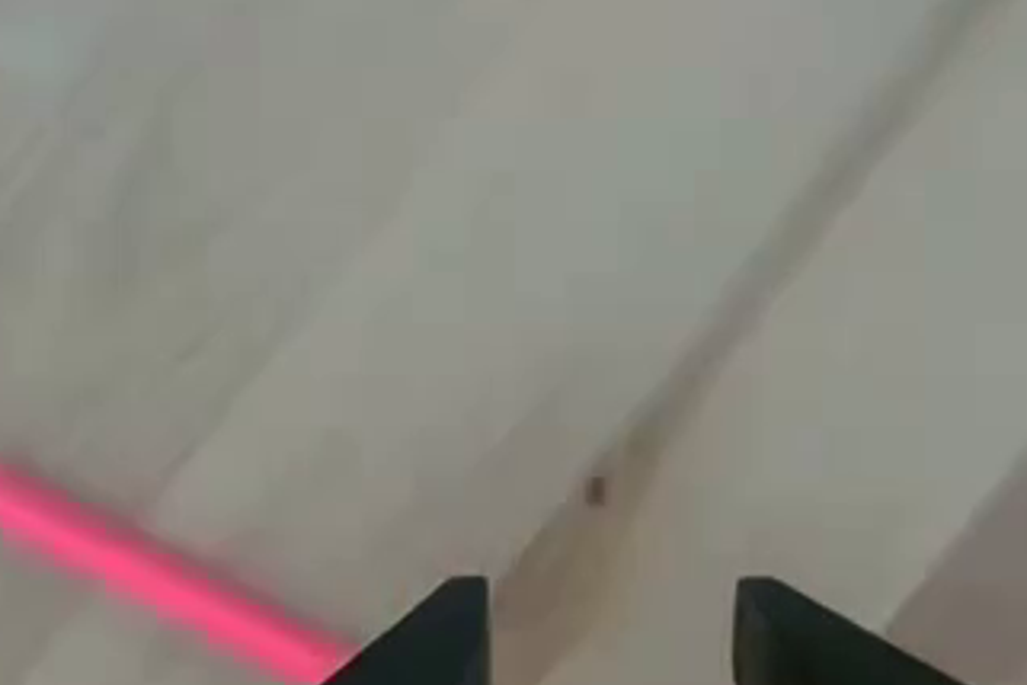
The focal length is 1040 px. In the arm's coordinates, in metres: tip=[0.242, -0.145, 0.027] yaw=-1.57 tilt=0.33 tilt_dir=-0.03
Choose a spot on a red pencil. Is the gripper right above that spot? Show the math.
Red pencil: pixel (180, 596)
Going straight down, the gripper lands at: (593, 576)
Error right in the image ~ -0.059 m
Error up in the image ~ -0.002 m
Image right, in the arm's axes = (cos(yaw), sin(yaw)) = (cos(-1.57), sin(-1.57)) = (0.001, -1.000)
Image up, in the arm's axes = (-sin(yaw), cos(yaw)) = (1.000, 0.001)
Move = error right * image right + error up * image up = -0.059 * (0.001, -1.000) + (-0.002) * (1.000, 0.001) = (-0.002, 0.059) m
New position = tip + move = (0.242, -0.145) + (-0.002, 0.059) = (0.240, -0.086) m
Length of the move = sqrt((-0.002)**2 + 0.059**2) = 0.059 m
Lined up (within 0.02 m)? 0.059 >= 0.02, so no
